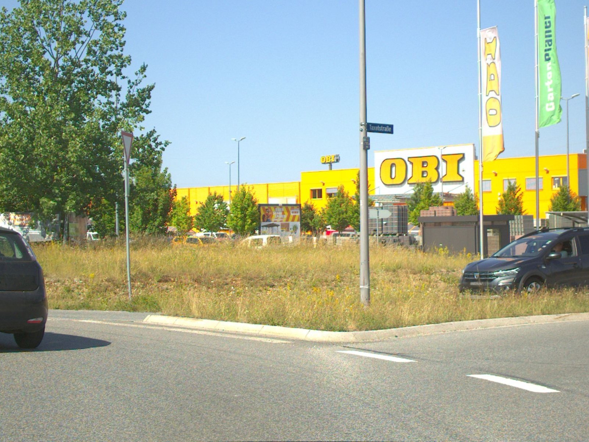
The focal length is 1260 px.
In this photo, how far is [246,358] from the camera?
13.7 m

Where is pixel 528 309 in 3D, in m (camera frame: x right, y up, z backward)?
(3.87, -1.46, -20.88)

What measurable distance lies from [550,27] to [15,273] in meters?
32.7

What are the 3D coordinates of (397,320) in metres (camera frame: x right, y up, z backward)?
(1.48, -1.41, -18.01)

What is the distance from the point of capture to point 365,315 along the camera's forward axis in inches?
706

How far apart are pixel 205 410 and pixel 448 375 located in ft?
10.4

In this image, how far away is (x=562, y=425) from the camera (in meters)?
9.16

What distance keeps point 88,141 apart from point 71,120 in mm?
1136

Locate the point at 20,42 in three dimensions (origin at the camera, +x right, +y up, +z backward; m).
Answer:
(-9.35, 6.04, -43.03)

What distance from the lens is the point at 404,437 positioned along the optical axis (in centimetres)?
860

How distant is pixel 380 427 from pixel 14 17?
1378 inches

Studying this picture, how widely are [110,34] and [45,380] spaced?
3087 cm

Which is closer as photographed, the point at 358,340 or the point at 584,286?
the point at 358,340

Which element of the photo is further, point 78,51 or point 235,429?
point 78,51

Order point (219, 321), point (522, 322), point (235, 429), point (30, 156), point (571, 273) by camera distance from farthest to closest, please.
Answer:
point (30, 156) > point (571, 273) > point (522, 322) > point (219, 321) > point (235, 429)

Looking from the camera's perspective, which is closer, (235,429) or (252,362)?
(235,429)

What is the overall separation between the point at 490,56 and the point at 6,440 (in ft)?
115

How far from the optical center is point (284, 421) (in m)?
9.32

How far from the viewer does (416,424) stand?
912 centimetres

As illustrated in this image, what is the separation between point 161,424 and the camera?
9.11 meters

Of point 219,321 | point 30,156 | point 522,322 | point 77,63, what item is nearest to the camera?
point 219,321

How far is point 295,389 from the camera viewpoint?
11004mm

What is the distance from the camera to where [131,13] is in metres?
43.6
